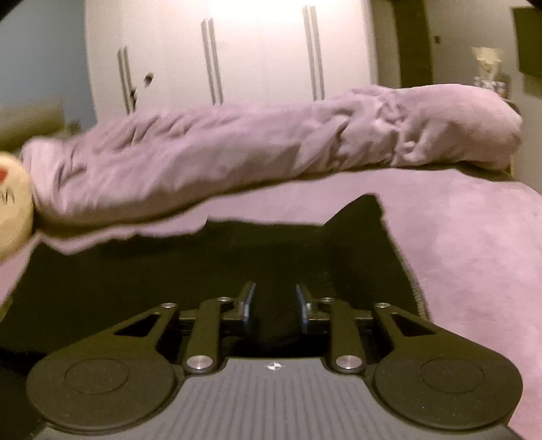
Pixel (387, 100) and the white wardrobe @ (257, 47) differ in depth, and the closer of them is pixel (387, 100).
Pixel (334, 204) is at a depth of 36.8 cm.
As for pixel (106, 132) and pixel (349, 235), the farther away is pixel (106, 132).
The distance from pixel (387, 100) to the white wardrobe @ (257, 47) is 160.9 cm.
